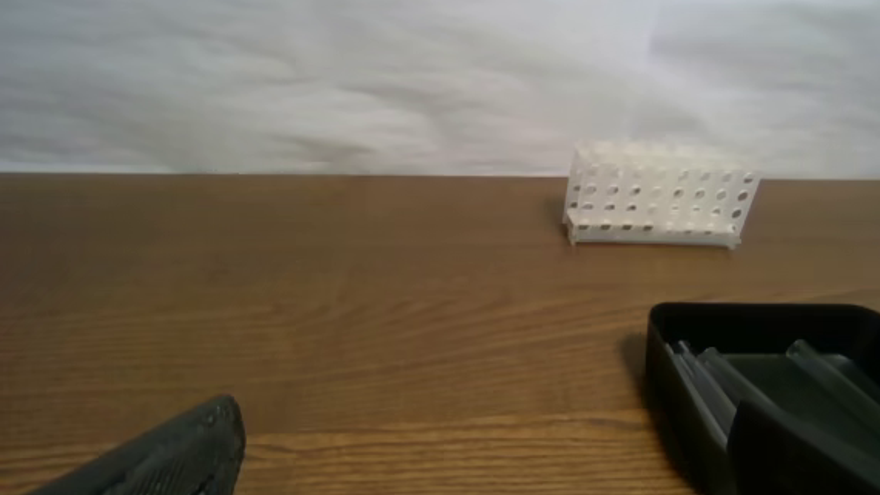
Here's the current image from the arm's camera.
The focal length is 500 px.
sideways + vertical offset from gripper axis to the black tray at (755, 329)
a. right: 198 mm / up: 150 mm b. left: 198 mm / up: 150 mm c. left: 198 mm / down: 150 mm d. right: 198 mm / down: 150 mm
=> d
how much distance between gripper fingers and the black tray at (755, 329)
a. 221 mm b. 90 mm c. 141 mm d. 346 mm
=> d
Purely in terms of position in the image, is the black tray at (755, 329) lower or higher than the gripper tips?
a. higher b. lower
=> a
